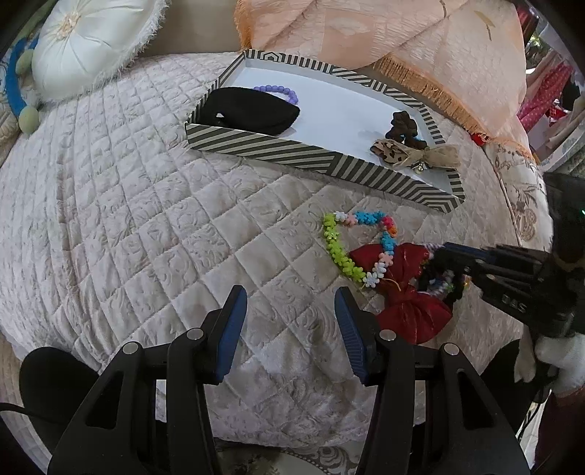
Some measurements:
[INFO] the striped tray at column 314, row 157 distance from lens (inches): 7.9
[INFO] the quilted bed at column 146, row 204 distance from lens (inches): 6.8
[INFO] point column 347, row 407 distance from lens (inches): 5.6
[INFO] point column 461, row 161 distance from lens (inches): 12.6
